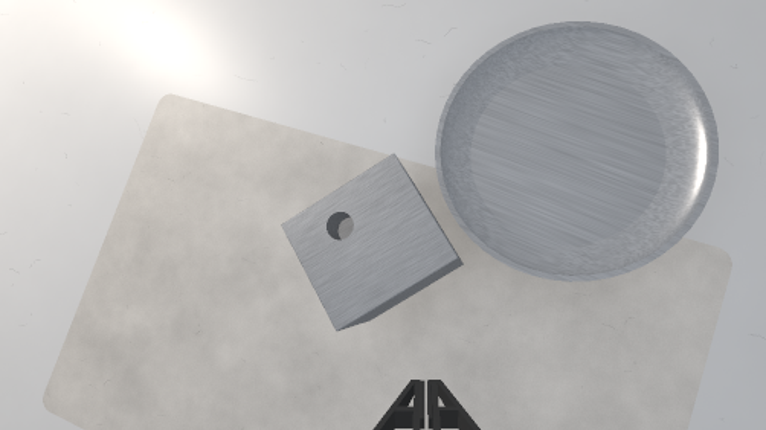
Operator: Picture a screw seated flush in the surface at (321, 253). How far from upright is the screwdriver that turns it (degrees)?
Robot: 0 deg
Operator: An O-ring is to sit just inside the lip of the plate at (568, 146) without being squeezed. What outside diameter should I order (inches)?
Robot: 6.9 inches
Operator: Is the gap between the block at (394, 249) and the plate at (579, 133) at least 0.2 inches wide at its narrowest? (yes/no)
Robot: yes
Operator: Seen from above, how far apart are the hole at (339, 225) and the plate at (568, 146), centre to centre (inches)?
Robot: 6.0 inches
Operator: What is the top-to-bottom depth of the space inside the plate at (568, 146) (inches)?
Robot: 0.5 inches
